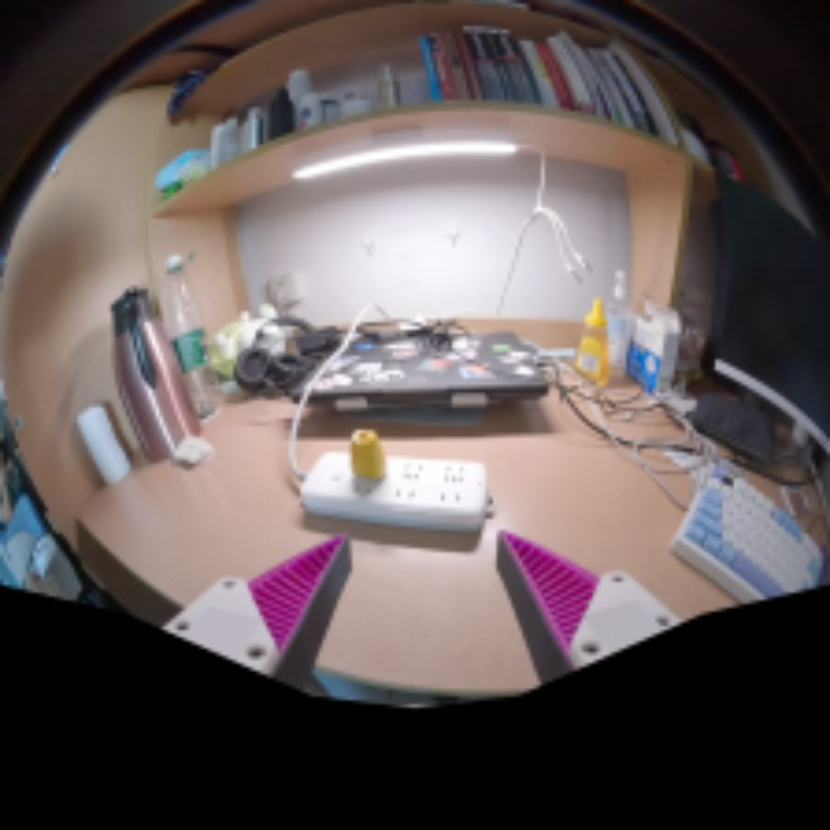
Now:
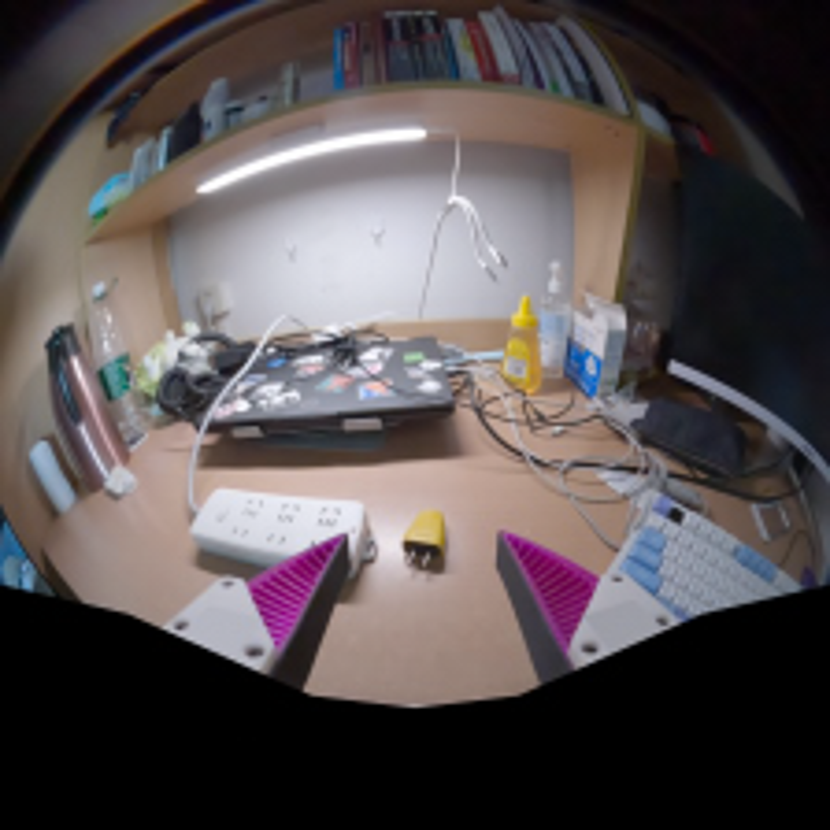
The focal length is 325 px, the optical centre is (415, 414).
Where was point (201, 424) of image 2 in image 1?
[301, 395]
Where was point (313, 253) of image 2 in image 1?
[390, 250]
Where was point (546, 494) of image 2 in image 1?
[626, 465]
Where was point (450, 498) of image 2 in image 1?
[549, 465]
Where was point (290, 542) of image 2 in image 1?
[421, 496]
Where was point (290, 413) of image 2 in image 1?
[399, 387]
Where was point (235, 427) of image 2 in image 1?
[340, 399]
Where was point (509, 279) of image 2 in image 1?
[572, 286]
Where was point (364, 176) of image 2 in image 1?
[441, 180]
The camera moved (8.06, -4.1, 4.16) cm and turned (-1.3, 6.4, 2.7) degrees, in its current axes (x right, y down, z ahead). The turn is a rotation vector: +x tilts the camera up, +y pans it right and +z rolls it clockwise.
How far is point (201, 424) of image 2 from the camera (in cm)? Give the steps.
In image 1: (301, 395)
Lens distortion: too large to triangulate
Depth by eye ~ 36.7 cm
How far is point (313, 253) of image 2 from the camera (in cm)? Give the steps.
In image 1: (390, 250)
Lens distortion: too large to triangulate
Depth by eye ~ 68.8 cm
